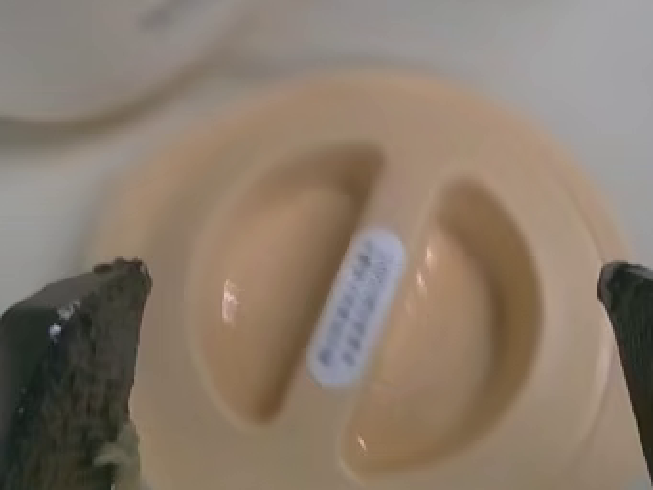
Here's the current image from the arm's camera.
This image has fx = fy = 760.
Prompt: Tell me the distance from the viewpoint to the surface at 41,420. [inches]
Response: About 2.5 in from the camera.

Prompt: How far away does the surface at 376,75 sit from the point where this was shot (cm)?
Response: Roughly 21.2 cm.

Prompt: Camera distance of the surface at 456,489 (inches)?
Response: 6.4 in.

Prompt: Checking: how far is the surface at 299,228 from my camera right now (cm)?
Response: The depth is 19.2 cm.

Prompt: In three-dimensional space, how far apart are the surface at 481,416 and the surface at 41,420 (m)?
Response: Approximately 0.123 m.

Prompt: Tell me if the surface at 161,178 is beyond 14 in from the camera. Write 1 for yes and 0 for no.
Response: 0

